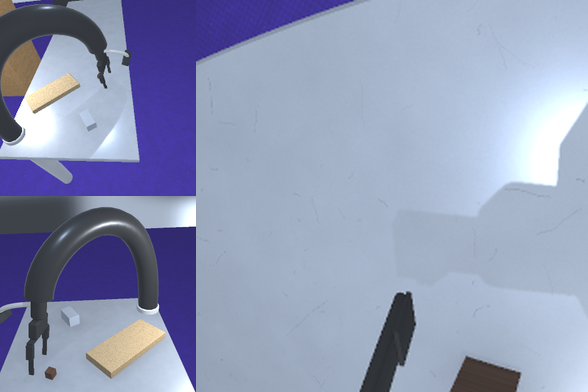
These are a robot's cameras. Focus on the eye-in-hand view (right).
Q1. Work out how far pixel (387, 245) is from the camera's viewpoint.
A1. 7.4 inches

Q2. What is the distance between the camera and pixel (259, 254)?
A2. 8.6 inches

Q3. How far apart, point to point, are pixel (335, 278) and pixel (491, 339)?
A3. 2.7 inches

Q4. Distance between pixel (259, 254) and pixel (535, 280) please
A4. 4.8 inches

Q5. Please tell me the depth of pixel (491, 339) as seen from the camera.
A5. 7.3 inches

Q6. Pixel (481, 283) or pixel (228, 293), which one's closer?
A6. pixel (481, 283)

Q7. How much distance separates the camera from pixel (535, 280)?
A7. 6.6 inches

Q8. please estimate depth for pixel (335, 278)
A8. 8.1 inches

